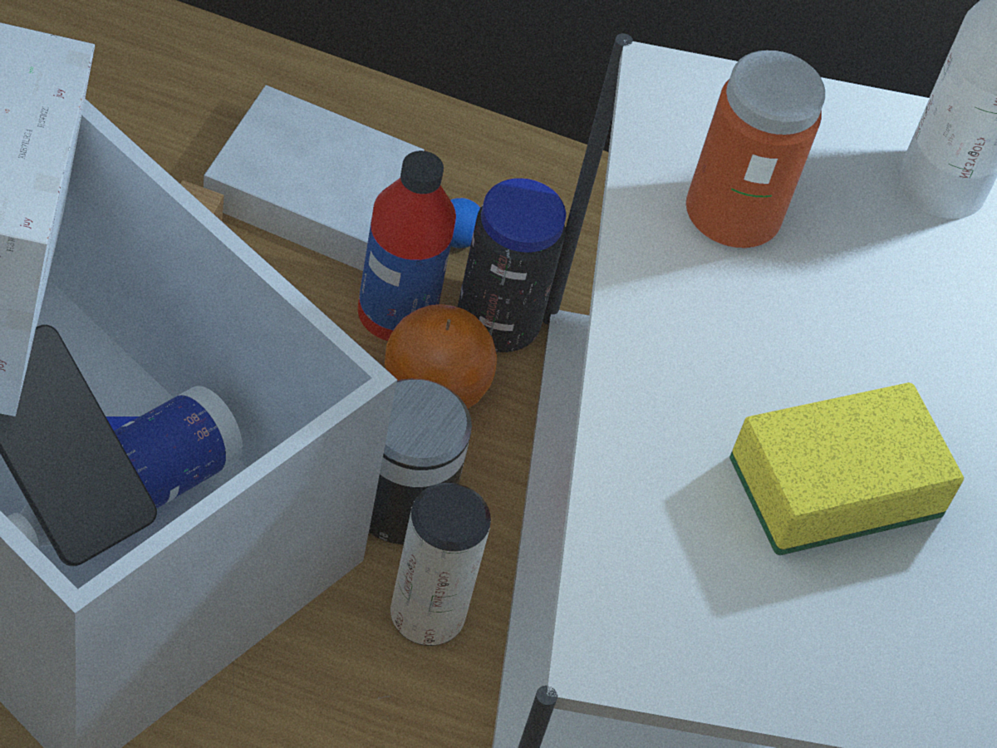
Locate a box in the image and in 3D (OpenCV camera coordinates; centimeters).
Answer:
(306, 174), at (-15.1, -15.6, 175.6)

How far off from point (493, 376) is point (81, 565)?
0.331 meters

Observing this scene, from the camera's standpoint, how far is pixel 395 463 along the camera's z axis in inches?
60.12

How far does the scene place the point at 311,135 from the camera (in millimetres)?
1781

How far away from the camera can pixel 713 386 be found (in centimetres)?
134.4

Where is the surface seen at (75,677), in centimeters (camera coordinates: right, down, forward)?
(-25.6, 18.3, 135.4)

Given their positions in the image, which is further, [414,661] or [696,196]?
[414,661]

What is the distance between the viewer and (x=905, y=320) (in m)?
1.397

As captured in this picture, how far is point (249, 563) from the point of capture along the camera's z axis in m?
1.441

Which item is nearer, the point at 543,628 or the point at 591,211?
the point at 543,628

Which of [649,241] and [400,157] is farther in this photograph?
[400,157]

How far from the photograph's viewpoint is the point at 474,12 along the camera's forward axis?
201.0cm

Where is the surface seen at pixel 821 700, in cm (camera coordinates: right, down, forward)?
(17.7, 17.8, 122.7)

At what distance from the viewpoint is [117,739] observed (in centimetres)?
147.0

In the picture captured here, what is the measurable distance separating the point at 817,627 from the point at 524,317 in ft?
1.635

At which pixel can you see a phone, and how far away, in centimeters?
[71,458], 146.7 centimeters

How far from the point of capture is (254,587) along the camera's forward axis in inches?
58.06

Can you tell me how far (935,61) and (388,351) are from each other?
22.10 inches

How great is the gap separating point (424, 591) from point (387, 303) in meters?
0.268
